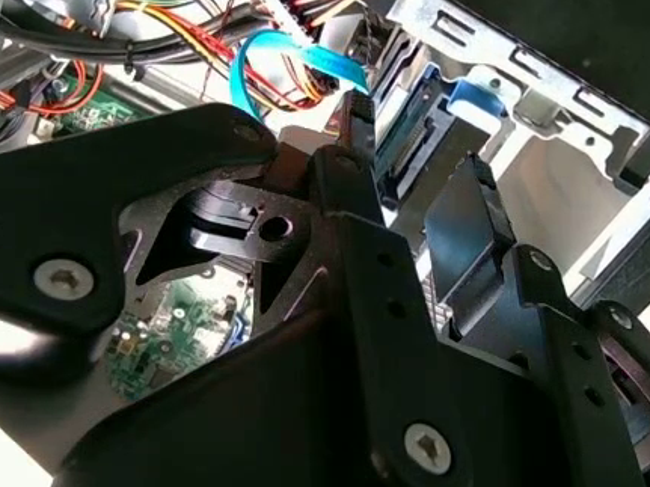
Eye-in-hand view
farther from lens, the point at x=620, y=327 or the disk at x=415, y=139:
The disk at x=415, y=139
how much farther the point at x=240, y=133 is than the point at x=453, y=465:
4.3 cm
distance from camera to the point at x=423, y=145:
18.9 cm
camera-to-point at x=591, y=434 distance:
7.9 cm
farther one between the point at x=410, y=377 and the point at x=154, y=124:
The point at x=154, y=124
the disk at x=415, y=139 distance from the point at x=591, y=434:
12.5 cm
